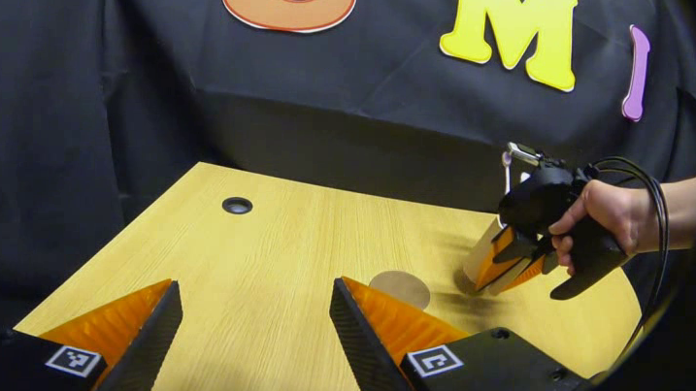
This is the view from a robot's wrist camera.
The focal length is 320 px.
What is the depth value of the spot at (68, 244)? No need to be exact. Answer in a sentence.
Answer: The camera is separated from the spot at (68, 244) by 49 centimeters.
How far away from the viewer does the spot at (449, 305) sit? No need to be exact. Answer in a sentence.
Answer: The camera sees the spot at (449, 305) at a depth of 43 centimeters.
The spot at (80, 288) is how far from the camera? No need to be exact. Answer in a sentence.
Answer: The spot at (80, 288) appears at a camera distance of 25 centimeters.
